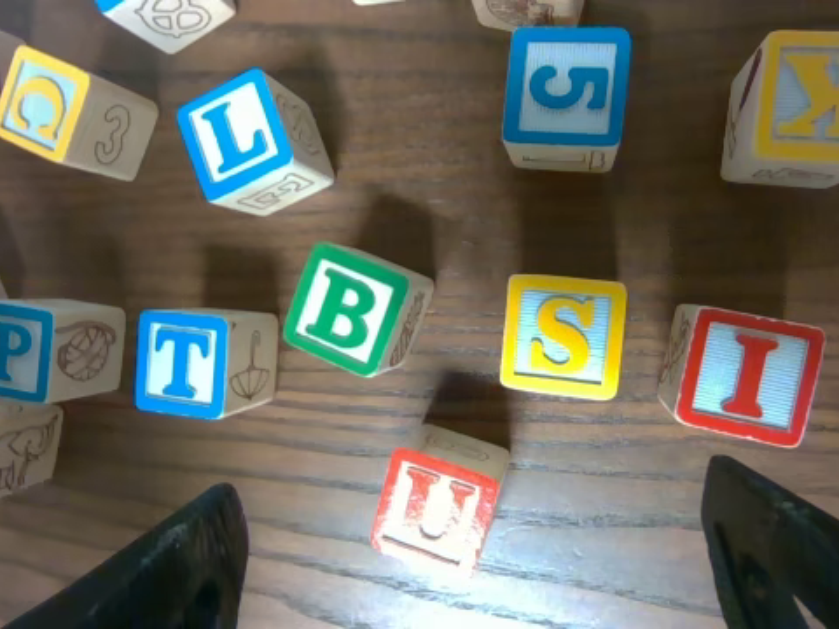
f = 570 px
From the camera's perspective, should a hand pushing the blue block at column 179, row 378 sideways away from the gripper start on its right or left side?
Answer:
right
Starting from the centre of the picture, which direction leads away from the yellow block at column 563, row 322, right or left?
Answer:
left
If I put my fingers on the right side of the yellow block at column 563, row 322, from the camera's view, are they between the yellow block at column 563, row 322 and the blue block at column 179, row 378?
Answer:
no
